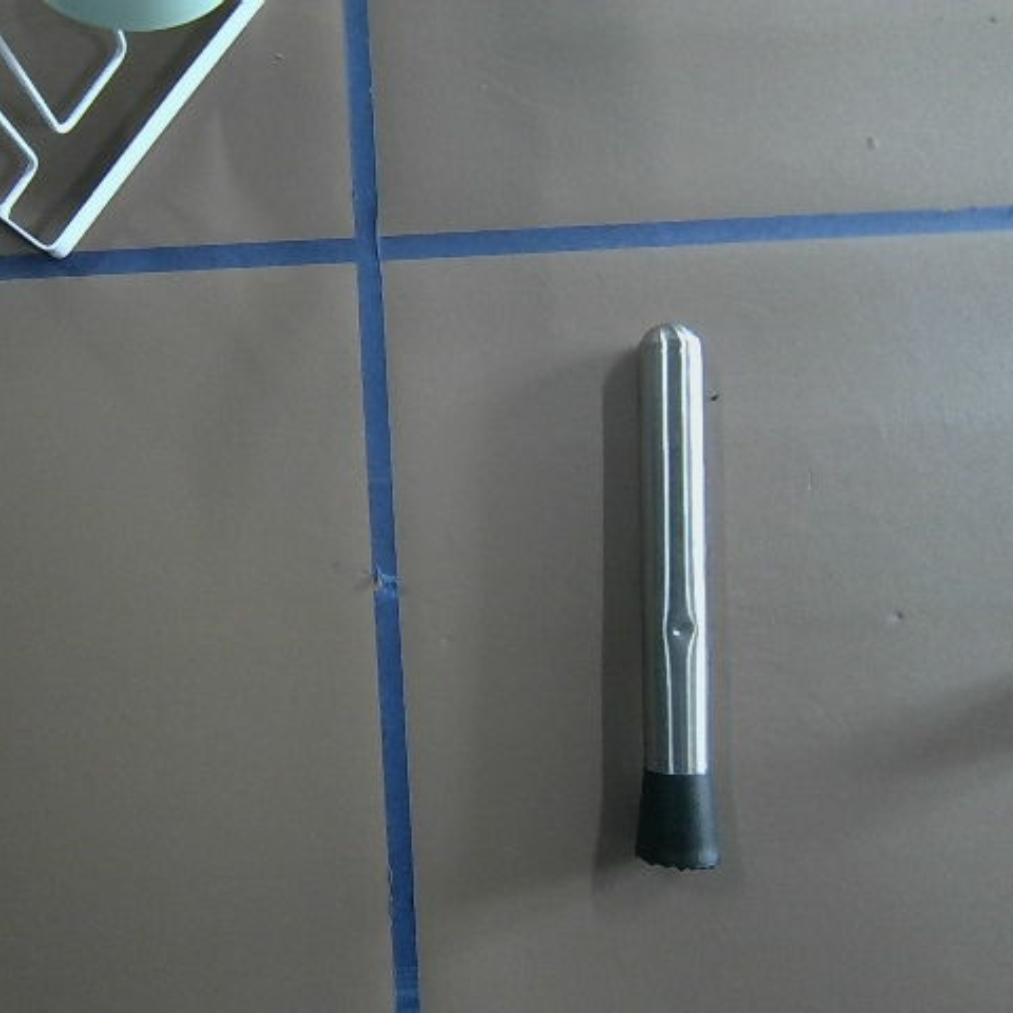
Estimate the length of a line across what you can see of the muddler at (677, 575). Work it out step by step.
Actual size ≈ 20.7 cm
Endpoints: (677, 326), (677, 868)
Size in the image = 868 - 326 = 542 px
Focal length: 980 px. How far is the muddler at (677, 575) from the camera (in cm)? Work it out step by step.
Depth = focal length · actual size / size in the image = 980 · 20.7 / 542 = 37.4 cm
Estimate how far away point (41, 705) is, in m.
0.392
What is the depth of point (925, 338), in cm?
39.7
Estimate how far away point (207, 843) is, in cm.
39.3
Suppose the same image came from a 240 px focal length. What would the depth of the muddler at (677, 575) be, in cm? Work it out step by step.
Depth = focal length · actual size / size in the image = 240 · 20.7 / 542 = 9.2 cm
